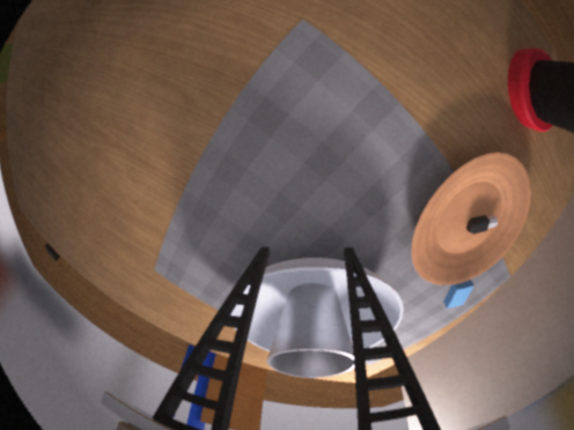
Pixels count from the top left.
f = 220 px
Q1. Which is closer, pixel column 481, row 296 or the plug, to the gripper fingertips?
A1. the plug

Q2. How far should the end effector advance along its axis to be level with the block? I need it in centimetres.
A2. around 6.7 centimetres

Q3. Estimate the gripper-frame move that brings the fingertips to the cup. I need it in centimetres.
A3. 0.1 centimetres right, then 10.1 centimetres down, then 0.5 centimetres forward

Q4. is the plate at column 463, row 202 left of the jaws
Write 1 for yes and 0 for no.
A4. 0

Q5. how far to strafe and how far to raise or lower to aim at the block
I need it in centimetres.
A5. 20.2 centimetres right, then 14.8 centimetres down

